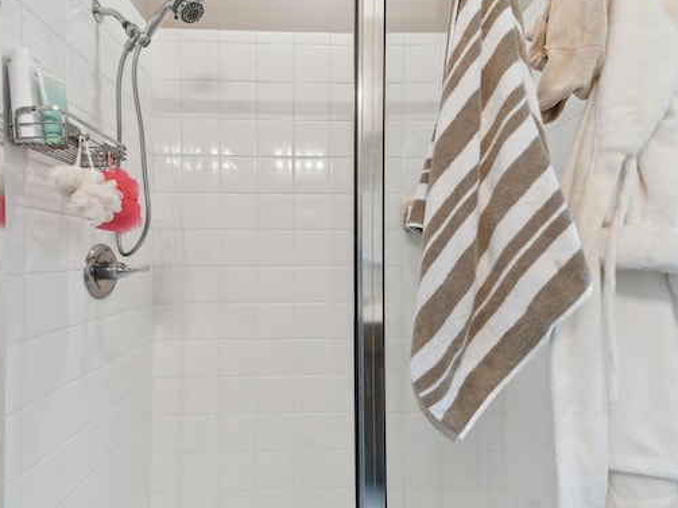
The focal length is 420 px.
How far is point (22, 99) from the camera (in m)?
0.681
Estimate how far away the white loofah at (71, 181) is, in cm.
76.0
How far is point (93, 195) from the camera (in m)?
0.769
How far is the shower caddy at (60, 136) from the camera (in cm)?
70.0
